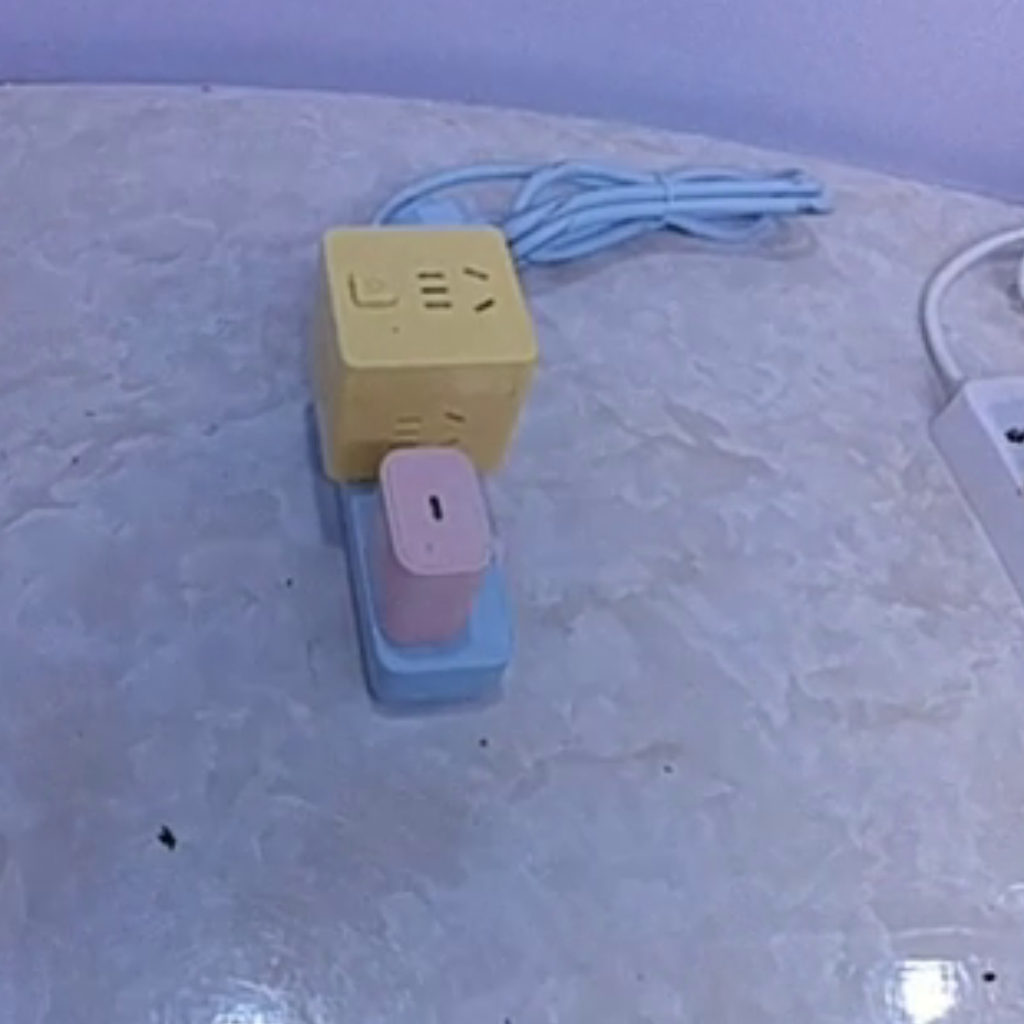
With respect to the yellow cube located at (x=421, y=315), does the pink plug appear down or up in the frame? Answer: down
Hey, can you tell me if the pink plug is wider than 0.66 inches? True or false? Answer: true
